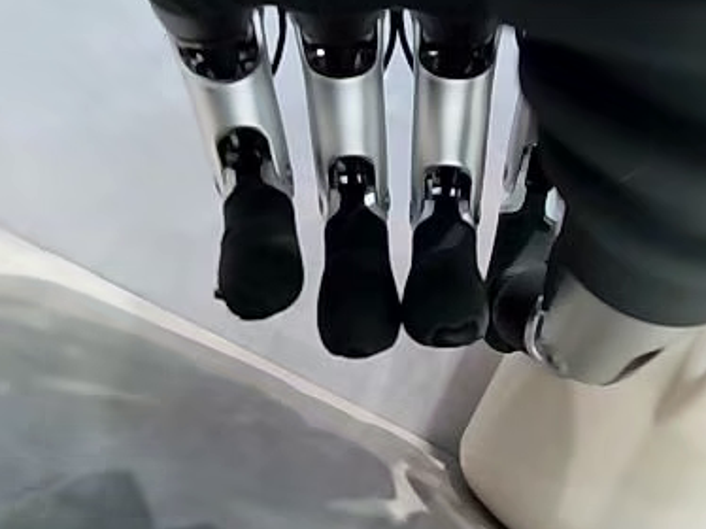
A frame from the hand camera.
1. Depth estimate for the spot at pixel (225,10), please. Use inches. Leave out the unit.
3
2. please estimate depth for the spot at pixel (652,291)
Use inches. Leave out the unit.
3
3. Let me know whether the spot at pixel (97,448) is farther from the camera than 9in. Answer yes or no.
No.
4. Distance of the spot at pixel (406,480) from the lens (inches)? Leave out the unit.
6
5. Who's closer to the camera, the spot at pixel (80,395) or the spot at pixel (99,220)?
spot at pixel (80,395)
6. Please tell me the depth of the spot at pixel (561,310) as seen from the camera. Use inches. Leave out the unit.
4
7. how far the spot at pixel (561,310) from the spot at pixel (80,395)
Use inches. Leave out the unit.
3
